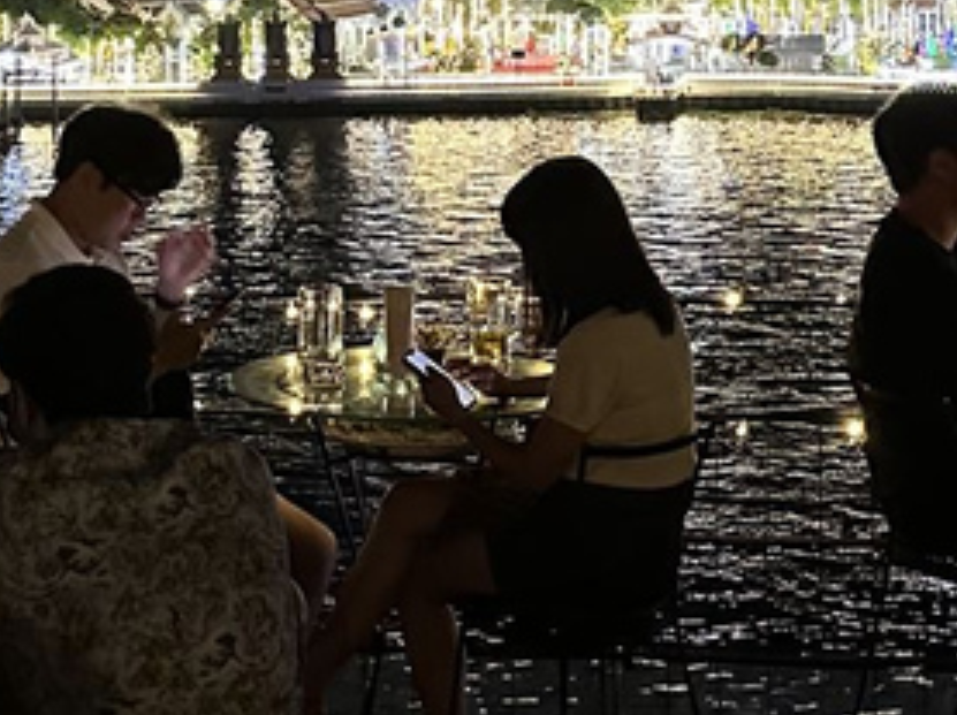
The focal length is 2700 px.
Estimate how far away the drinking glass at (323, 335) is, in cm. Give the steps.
Endpoints: (318, 282), (320, 400)
Physical size ≈ 28.1 cm
Apparent size = √((320 − 318)² + (400 − 282)²) = 118 px
Depth = focal length × physical size / apparent size = 2700 × 28.1 / 118 = 643.0 cm
